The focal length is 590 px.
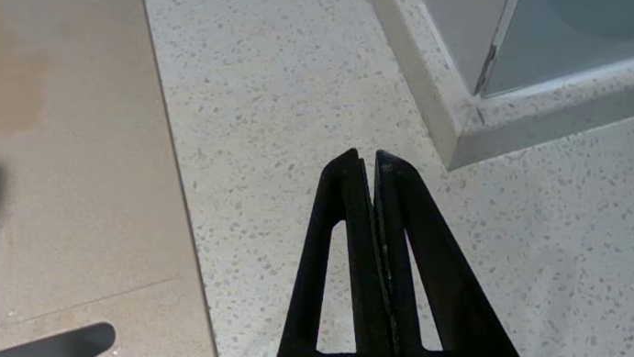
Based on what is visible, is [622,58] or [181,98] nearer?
[622,58]

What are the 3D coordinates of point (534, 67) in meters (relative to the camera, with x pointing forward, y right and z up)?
(0.313, 0.115, 0.059)

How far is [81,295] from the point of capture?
0.335 m

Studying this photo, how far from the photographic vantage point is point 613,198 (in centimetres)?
35.1

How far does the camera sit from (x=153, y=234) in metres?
0.349

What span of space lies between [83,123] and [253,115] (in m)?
0.111

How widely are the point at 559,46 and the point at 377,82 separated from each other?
0.122m

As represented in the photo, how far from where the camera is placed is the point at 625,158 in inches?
14.25

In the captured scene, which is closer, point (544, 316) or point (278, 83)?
point (544, 316)

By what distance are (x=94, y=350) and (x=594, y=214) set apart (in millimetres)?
296

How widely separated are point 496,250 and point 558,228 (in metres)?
0.039

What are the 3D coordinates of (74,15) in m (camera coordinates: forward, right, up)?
(0.421, -0.173, 0.116)

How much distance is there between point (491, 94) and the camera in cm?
32.5

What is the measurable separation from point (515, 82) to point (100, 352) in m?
0.270

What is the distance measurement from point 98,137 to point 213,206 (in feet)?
0.298

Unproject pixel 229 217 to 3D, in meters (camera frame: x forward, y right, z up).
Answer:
(0.354, -0.052, -0.024)

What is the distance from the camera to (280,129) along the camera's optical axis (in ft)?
1.242

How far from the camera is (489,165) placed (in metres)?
0.362

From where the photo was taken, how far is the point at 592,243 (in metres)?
0.340

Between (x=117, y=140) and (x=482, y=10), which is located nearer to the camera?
(x=482, y=10)

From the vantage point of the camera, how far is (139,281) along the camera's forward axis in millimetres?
337
